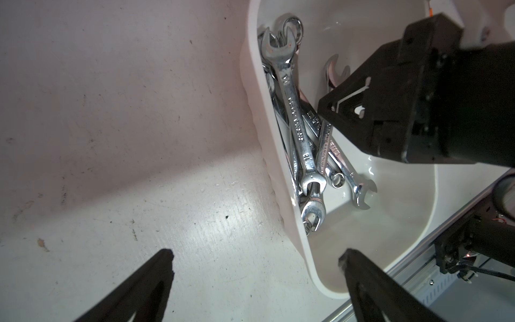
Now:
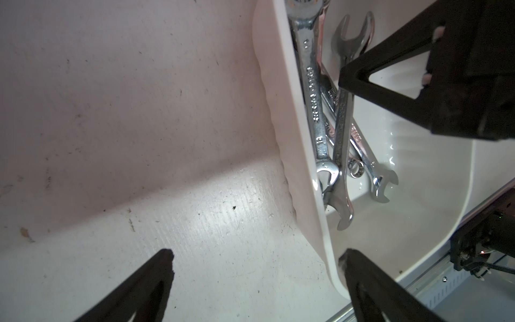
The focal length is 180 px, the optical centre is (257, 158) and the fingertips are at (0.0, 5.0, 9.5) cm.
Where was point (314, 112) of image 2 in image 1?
[299, 133]
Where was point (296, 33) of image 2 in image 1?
[276, 70]
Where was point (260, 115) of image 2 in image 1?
[248, 135]
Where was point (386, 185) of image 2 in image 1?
[366, 193]
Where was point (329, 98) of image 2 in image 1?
[310, 122]
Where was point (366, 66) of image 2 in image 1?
[333, 100]
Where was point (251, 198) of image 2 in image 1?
[242, 208]
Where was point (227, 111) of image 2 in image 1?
[219, 132]
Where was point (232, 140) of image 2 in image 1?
[224, 156]
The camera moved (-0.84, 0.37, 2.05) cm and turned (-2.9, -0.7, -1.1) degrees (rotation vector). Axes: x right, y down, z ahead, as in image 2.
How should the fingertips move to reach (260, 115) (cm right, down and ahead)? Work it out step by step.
In image 1: (248, 135)
Lens distortion: small, but non-square pixels can throw off triangulation
Depth ~ 15.1 cm
Right of the camera ~ 0.2 cm
Down from the camera ~ -3.4 cm
From the fingertips = (right, down, depth) - fingertips = (0.2, -3.4, 15.1) - (0.0, 5.0, 9.5) = (0.2, -8.4, 5.6) cm
Between the fingers? no
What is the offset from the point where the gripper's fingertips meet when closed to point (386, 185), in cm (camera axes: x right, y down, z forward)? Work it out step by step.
In image 1: (366, 193)
Lens distortion: small
Corrected for the turn = (366, 193) rotated by (2.9, 0.7, 1.1) degrees = (367, 186)
Shift in x = 367 - 386 = -19 px
Pixels from centre = 367 - 257 = 110 px
Depth = (focal length * move right - pixels from centre * move ahead) / shift = (180 * (-0.84) - 110 * 2.05) / (-19) = (-151.2 - 225.5) / (-19) = -376.7 / (-19) = 19.8 cm
Right of the camera ~ 14.2 cm
Down from the camera ~ 2.8 cm
From the fingertips = (right, down, depth) - fingertips = (14.2, 2.8, 19.8) - (0.0, 5.0, 9.5) = (14.2, -2.2, 10.3) cm
Between the fingers? no
